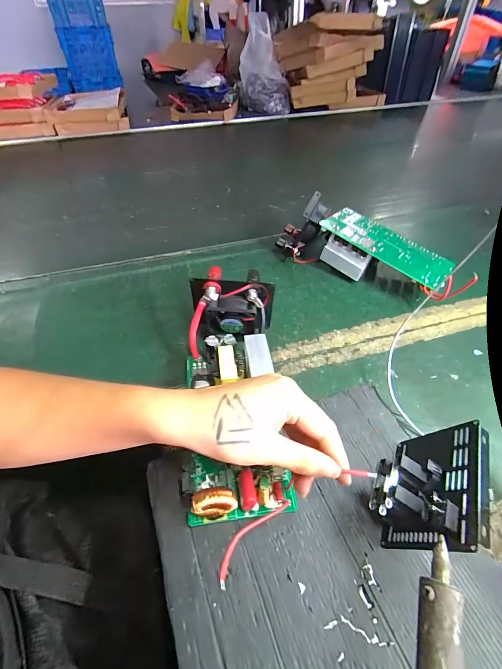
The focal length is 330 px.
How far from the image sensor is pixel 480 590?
10.02 inches

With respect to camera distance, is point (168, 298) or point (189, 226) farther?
point (189, 226)

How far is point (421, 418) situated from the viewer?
35.4cm

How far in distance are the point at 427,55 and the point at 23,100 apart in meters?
1.42

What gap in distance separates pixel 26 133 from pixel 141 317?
1.01 m

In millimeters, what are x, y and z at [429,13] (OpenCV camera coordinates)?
(951, -1714, 1779)

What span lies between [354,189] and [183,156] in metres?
0.60

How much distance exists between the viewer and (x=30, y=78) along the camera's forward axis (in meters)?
1.12

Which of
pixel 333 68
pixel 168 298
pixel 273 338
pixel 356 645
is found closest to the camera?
pixel 356 645

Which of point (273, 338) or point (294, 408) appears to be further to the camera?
point (273, 338)

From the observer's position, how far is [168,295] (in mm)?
505

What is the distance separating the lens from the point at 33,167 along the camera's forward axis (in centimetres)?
108.2

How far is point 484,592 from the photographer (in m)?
0.25

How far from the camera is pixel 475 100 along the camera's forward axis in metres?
1.37

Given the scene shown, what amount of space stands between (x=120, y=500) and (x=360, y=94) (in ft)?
4.93

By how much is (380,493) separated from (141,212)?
116.0cm

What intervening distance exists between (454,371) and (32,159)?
4.327ft

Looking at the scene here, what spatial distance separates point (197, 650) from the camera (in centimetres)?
23.6

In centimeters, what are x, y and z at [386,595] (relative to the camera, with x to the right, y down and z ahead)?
(10.4, 20.0, 25.5)

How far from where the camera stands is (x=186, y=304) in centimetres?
48.8

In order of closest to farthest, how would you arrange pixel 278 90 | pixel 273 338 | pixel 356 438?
pixel 356 438
pixel 273 338
pixel 278 90

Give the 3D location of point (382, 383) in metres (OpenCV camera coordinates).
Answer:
(0.154, 0.057, 0.390)
